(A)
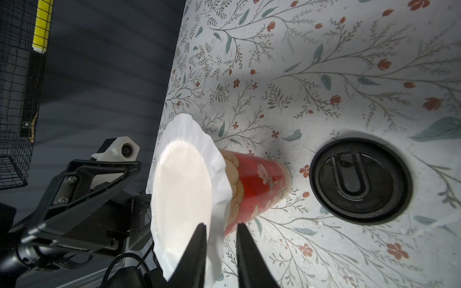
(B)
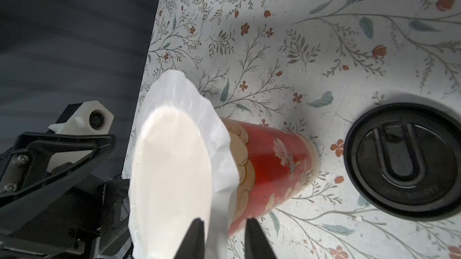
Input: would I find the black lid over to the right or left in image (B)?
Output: right
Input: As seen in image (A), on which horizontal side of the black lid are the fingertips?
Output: left
